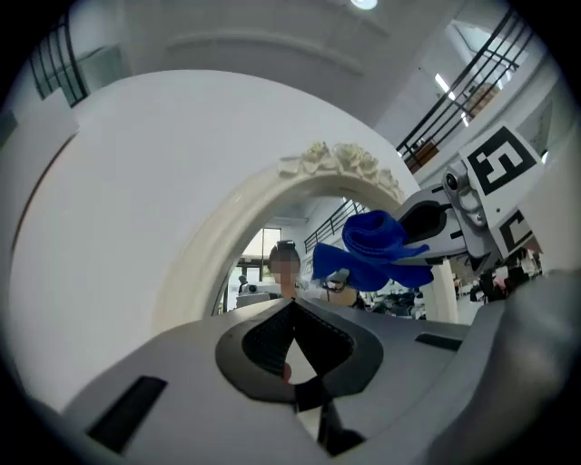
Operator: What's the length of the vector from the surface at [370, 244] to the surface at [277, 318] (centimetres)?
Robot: Somewhere around 11.6 centimetres.
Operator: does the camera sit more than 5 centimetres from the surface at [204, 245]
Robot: Yep.
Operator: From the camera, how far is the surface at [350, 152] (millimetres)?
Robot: About 217 millimetres from the camera.
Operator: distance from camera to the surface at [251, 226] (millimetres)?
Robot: Depth: 147 millimetres.
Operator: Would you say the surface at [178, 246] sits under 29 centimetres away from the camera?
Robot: Yep.
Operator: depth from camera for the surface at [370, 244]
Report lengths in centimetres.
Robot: Maybe 13.4 centimetres.
